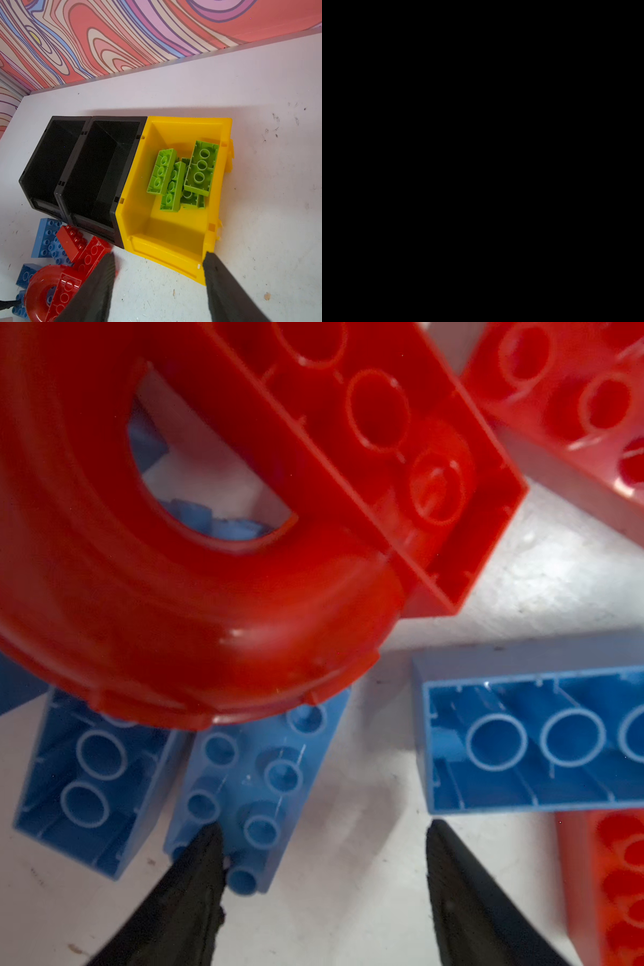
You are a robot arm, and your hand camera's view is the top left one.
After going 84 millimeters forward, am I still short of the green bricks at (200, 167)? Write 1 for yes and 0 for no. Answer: 1
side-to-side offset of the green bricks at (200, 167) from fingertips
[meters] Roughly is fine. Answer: 0.05 meters to the right
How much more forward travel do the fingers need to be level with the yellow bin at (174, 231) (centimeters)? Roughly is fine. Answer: roughly 14 centimeters
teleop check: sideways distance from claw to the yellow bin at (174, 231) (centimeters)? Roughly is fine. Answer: 2 centimeters to the right
